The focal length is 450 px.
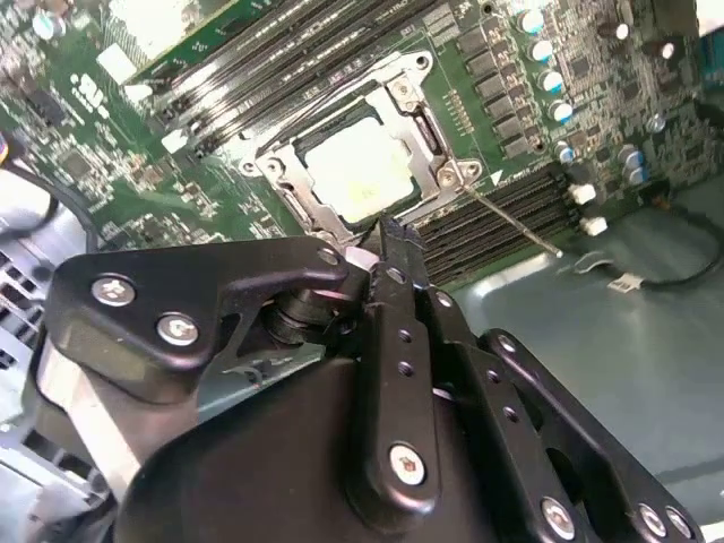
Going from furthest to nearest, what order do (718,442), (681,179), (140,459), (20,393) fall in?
(681,179)
(20,393)
(718,442)
(140,459)

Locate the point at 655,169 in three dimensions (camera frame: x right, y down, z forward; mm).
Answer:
(144, -49, 217)

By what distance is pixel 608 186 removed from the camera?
22.2 cm

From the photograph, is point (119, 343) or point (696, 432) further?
point (696, 432)

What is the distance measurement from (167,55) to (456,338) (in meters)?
0.144

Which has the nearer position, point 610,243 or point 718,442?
point 718,442

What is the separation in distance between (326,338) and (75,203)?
18.4 centimetres

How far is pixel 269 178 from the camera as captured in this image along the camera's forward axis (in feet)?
0.713

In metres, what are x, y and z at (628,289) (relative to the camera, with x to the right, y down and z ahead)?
(0.121, 0.009, 0.200)

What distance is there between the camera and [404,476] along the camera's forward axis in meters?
0.060

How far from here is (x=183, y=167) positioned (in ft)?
0.723

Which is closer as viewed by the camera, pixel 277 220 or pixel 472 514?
pixel 472 514

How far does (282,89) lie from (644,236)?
0.184 m

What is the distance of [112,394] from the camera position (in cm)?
6.6

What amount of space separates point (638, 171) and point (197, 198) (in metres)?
0.215

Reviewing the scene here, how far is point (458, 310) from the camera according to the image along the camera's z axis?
0.410 ft

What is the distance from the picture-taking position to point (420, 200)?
22.0 cm

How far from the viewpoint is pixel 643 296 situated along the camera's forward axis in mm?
194

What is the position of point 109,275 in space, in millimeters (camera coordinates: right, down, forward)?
(-40, 1, 72)

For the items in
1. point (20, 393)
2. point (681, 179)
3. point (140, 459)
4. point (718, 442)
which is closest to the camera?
point (140, 459)

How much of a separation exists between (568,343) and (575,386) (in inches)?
0.91

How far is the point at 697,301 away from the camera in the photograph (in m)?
0.179

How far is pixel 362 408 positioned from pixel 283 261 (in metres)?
0.042
